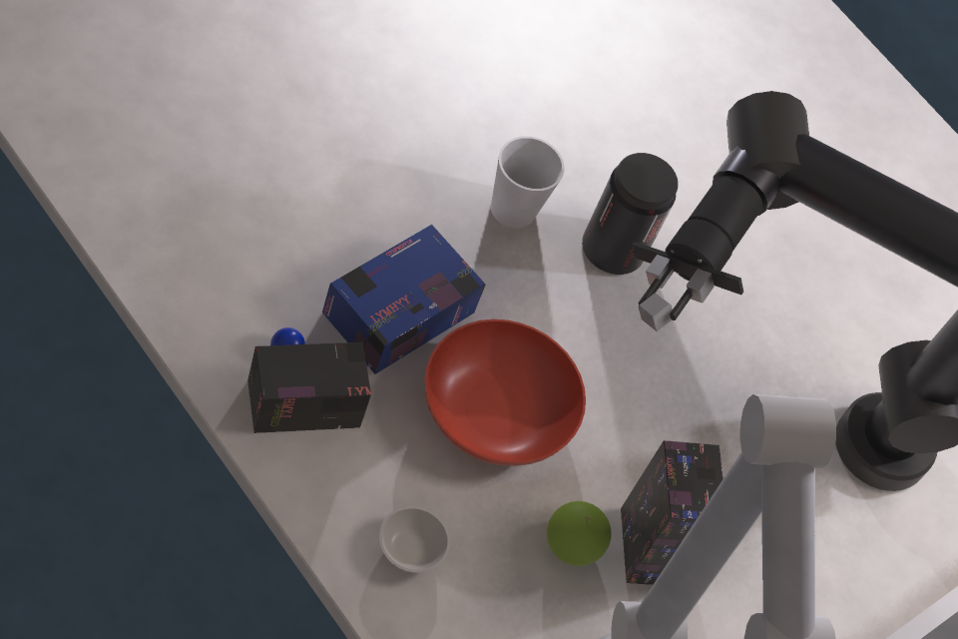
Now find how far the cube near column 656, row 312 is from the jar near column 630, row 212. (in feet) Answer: About 0.8 ft
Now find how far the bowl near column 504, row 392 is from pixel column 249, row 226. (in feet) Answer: About 1.2 ft
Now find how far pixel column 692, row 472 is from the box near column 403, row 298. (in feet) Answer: About 1.3 ft
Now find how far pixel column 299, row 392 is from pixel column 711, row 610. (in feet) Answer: About 1.7 ft
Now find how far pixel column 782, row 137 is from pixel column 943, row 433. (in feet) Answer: About 1.3 ft
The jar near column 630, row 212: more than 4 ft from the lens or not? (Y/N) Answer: Y
